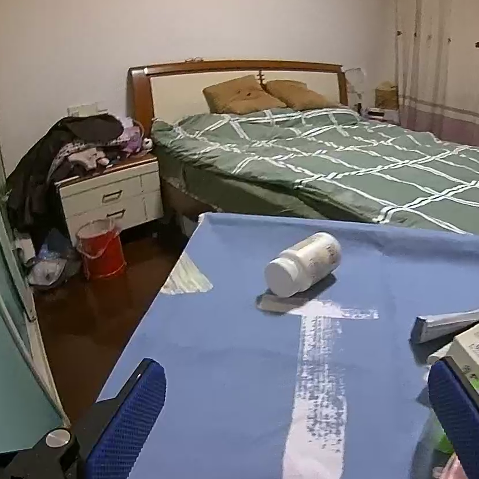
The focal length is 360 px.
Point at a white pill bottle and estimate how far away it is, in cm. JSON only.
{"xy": [303, 263], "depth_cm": 35.9}
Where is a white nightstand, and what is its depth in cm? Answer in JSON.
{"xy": [123, 192], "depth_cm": 175.5}
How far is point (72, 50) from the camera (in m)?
1.507
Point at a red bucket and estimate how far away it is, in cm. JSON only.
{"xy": [98, 237], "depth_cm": 157.1}
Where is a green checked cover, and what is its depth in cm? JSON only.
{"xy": [345, 166], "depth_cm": 143.7}
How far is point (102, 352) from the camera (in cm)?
127.2
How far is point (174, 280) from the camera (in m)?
0.387
